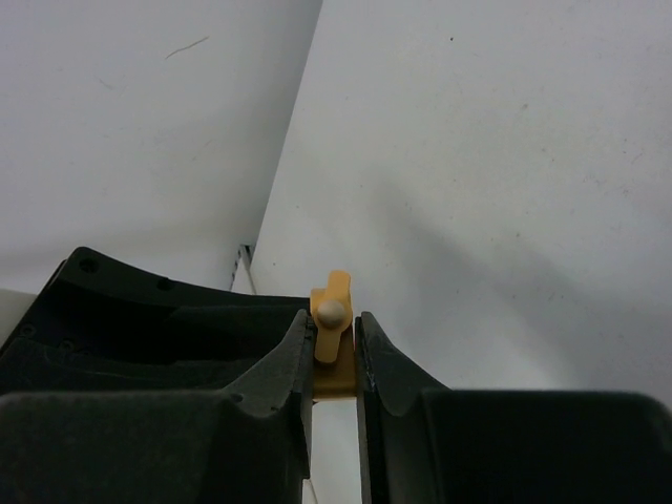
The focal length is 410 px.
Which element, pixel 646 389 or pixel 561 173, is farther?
pixel 561 173

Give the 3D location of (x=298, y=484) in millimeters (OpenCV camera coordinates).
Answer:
(-7, 40, 72)

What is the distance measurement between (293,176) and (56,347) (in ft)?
1.612

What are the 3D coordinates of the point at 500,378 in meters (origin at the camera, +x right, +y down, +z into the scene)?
(0.101, 0.079, 0.262)

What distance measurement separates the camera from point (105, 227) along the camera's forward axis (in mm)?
777

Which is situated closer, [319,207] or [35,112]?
[319,207]

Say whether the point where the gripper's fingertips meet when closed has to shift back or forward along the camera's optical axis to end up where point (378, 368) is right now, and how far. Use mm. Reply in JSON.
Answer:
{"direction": "back", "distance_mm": 56}

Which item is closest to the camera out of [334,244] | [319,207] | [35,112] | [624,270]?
[624,270]

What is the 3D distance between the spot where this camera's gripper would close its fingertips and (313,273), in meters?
0.387

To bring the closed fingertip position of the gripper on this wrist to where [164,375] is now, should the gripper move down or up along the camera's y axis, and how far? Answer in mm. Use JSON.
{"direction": "down", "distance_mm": 25}

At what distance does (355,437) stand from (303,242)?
266 millimetres

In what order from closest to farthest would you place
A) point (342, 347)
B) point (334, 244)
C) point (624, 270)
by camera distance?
point (342, 347), point (624, 270), point (334, 244)

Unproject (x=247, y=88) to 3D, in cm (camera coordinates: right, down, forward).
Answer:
(-16.0, -28.3, 69.9)

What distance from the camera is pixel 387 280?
382mm

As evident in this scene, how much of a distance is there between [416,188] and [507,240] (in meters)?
0.110

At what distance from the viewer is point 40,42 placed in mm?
585

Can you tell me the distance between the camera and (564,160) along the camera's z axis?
236mm

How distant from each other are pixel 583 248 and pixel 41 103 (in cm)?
75.5

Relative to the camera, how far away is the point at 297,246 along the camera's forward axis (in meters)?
0.592

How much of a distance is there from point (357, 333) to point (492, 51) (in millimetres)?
260

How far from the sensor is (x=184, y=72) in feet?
2.163

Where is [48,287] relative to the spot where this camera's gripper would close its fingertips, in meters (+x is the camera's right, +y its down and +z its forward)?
(-0.121, -0.010, 0.024)

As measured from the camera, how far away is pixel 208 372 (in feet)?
0.558

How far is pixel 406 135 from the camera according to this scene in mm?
376

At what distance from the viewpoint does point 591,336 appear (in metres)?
0.213

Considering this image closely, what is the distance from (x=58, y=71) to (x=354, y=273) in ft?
1.817

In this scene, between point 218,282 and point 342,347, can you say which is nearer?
point 342,347
